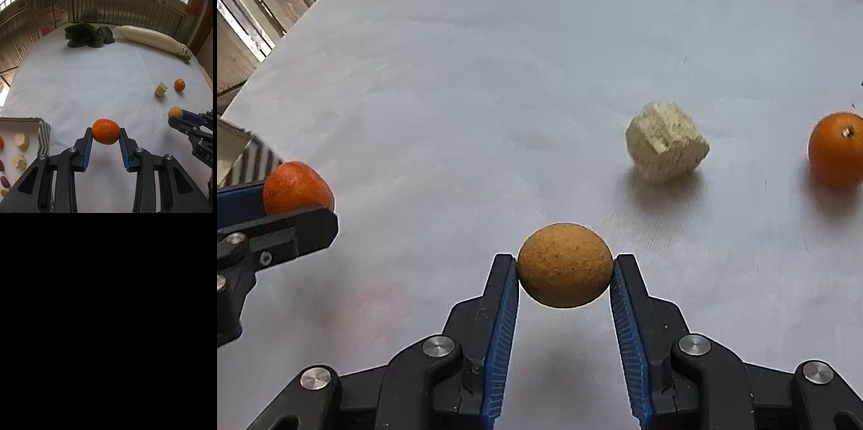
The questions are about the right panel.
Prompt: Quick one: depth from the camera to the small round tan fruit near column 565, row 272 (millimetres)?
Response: roughly 110 mm

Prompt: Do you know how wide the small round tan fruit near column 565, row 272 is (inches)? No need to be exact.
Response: roughly 1 in

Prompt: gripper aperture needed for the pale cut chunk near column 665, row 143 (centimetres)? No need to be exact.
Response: roughly 3 cm

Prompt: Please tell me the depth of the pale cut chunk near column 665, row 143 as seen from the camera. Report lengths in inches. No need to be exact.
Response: roughly 6 in

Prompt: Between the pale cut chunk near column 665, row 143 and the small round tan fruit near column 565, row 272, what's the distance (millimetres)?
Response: roughly 69 mm

